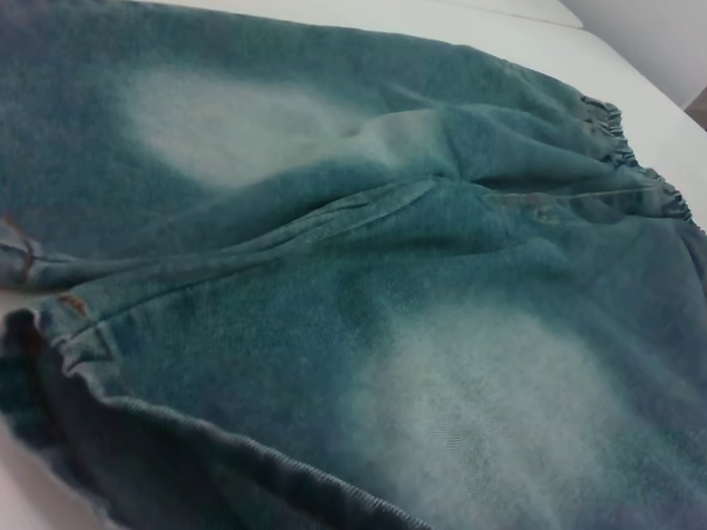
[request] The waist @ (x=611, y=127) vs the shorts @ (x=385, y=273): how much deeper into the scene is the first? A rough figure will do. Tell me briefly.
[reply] Around 22cm, I think.
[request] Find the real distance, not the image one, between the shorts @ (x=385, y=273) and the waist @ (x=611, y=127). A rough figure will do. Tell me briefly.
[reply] Straight line: 30cm.
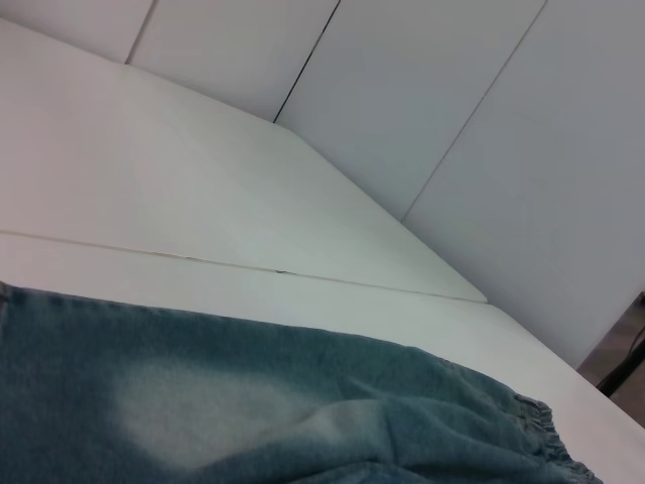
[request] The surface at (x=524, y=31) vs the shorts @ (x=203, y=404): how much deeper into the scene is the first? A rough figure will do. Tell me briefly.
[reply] Around 66cm, I think.
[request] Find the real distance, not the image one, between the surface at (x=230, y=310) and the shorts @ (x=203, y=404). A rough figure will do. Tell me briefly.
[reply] Straight line: 13cm.
